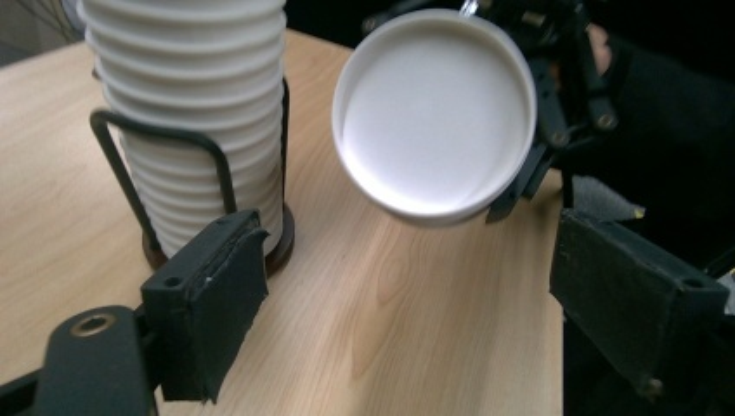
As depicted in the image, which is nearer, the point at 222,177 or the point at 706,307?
the point at 706,307

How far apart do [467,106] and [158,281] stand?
0.461 feet

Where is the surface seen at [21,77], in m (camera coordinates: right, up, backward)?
(-0.365, 0.138, -0.394)

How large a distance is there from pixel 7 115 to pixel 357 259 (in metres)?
0.36

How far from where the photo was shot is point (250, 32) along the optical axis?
0.536 ft

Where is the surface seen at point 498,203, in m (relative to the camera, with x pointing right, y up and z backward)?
(0.059, 0.002, -0.170)

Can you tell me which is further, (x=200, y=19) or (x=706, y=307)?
(x=200, y=19)

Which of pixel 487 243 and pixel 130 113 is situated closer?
pixel 130 113

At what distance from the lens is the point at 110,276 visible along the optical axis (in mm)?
251

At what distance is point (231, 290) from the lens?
7.8cm

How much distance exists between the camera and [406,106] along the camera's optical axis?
171mm

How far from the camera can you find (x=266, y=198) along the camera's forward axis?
23.3 centimetres

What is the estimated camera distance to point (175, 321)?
0.06 meters

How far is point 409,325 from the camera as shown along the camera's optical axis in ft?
0.85

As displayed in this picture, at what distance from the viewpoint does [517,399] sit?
23.5cm

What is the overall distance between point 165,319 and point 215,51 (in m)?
0.13

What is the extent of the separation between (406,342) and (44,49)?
1890mm
